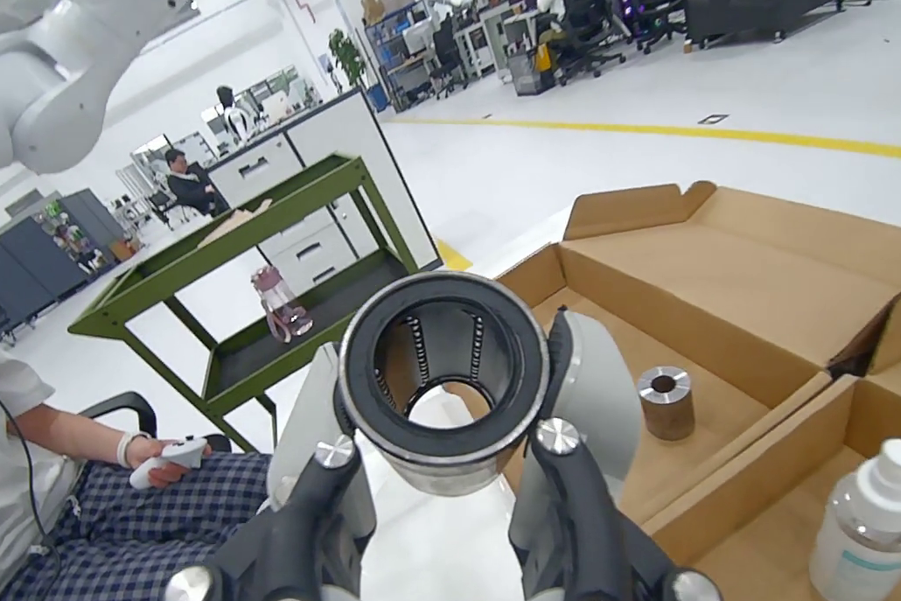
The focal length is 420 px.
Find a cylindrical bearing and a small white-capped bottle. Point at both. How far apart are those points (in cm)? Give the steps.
Cylindrical bearing: pixel (666, 386), depth ≈ 32.7 cm
Small white-capped bottle: pixel (879, 517), depth ≈ 15.8 cm
Offset in the image plane ≈ 4.0 cm
Depth offset = 32.7 − 15.8 = 16.9 cm
Straight-line distance = √(offset in the image plane² + depth offset²) = √(4.0² + 16.9²) = 17.4 cm
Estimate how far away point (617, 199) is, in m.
0.510
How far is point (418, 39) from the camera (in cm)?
556.5
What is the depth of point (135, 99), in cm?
546.5
